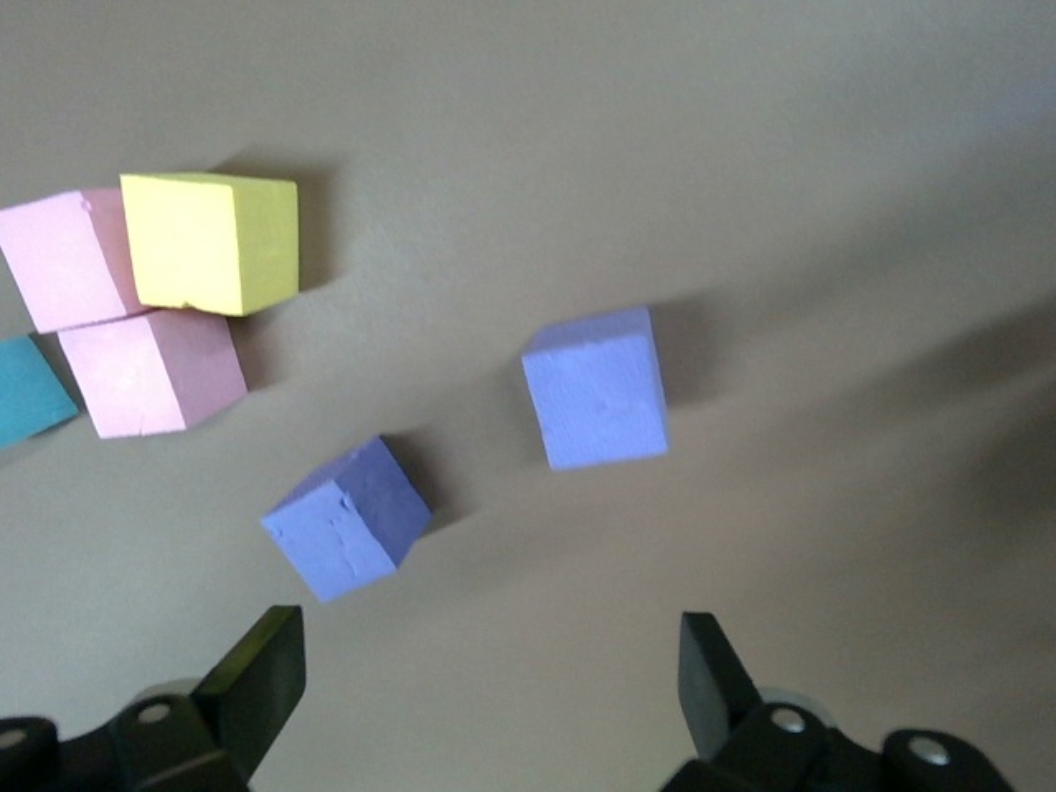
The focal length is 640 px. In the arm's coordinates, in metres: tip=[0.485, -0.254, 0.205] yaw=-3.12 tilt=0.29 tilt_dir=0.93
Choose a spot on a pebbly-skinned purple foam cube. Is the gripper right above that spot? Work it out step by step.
Pebbly-skinned purple foam cube: pixel (591, 370)
Where the gripper would land: (569, 433)
Offset right in the image ≈ 0.010 m
Offset up in the image ≈ 0.032 m
Image right, in the arm's axes = (cos(yaw), sin(yaw)) = (cos(-3.12), sin(-3.12)) = (-1.000, -0.022)
Image up, in the arm's axes = (-sin(yaw), cos(yaw)) = (0.022, -1.000)
Move = offset right × image right + offset up × image up = 0.010 × (-1.000, -0.022) + 0.032 × (0.022, -1.000) = (-0.009, -0.032) m
Goal = tip + move = (0.485, -0.254) + (-0.009, -0.032) = (0.476, -0.286) m
Length of the move = √((-0.009)² + (-0.032)²) = 0.033 m
Lined up (within 0.02 m)? 0.033 ≥ 0.02, so no
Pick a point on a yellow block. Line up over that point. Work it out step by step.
Yellow block: pixel (210, 235)
Where the gripper would land: (569, 433)
Offset right in the image ≈ -0.174 m
Offset up in the image ≈ 0.095 m
Image right, in the arm's axes = (cos(yaw), sin(yaw)) = (cos(-3.12), sin(-3.12)) = (-1.000, -0.022)
Image up, in the arm's axes = (-sin(yaw), cos(yaw)) = (0.022, -1.000)
Move = offset right × image right + offset up × image up = -0.174 × (-1.000, -0.022) + 0.095 × (0.022, -1.000) = (0.176, -0.091) m
Goal = tip + move = (0.485, -0.254) + (0.176, -0.091) = (0.661, -0.345) m
Length of the move = √(0.176² + (-0.091)²) = 0.198 m
Lined up to begin with (within 0.02 m)? 0.198 ≥ 0.02, so no
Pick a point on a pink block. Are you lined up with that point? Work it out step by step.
Pink block: pixel (63, 243)
Where the gripper would land: (569, 433)
Offset right in the image ≈ -0.258 m
Offset up in the image ≈ 0.092 m
Image right, in the arm's axes = (cos(yaw), sin(yaw)) = (cos(-3.12), sin(-3.12)) = (-1.000, -0.022)
Image up, in the arm's axes = (-sin(yaw), cos(yaw)) = (0.022, -1.000)
Move = offset right × image right + offset up × image up = -0.258 × (-1.000, -0.022) + 0.092 × (0.022, -1.000) = (0.260, -0.086) m
Goal = tip + move = (0.485, -0.254) + (0.260, -0.086) = (0.745, -0.340) m
Length of the move = √(0.260² + (-0.086)²) = 0.274 m
Lined up (within 0.02 m)? 0.274 ≥ 0.02, so no
